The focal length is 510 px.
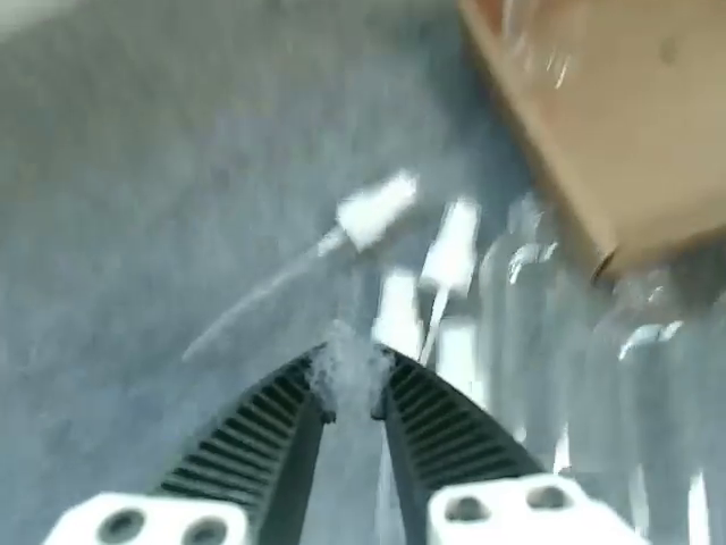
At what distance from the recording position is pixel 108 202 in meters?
0.31

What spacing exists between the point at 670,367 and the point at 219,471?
0.19 m

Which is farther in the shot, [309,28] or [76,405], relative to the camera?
[309,28]

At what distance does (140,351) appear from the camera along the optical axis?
0.914 feet

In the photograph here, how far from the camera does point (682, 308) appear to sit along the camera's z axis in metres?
0.21

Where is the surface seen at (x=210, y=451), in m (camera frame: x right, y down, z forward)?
(-0.028, 0.033, 0.095)

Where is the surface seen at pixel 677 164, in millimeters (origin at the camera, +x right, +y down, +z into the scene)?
(143, -48, 233)

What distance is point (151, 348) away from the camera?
0.28 meters

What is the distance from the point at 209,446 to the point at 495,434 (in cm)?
5.3

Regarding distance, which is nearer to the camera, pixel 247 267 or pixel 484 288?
pixel 484 288

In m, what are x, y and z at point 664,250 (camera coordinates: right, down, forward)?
(0.122, -0.008, 0.208)

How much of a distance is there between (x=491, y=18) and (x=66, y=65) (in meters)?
0.29

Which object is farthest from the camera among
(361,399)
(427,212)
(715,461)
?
(427,212)

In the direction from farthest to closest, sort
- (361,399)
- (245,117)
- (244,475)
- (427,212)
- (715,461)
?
(245,117), (427,212), (715,461), (361,399), (244,475)

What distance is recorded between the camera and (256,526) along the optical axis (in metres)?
0.08

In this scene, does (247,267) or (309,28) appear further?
(309,28)

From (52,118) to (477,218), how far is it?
0.961 ft

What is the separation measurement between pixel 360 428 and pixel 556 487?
0.539ft

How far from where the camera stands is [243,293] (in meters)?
0.27

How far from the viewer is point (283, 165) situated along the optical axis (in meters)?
0.29

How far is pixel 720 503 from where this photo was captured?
0.19 m

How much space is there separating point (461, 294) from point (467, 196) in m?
0.05

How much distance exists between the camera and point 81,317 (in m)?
0.29
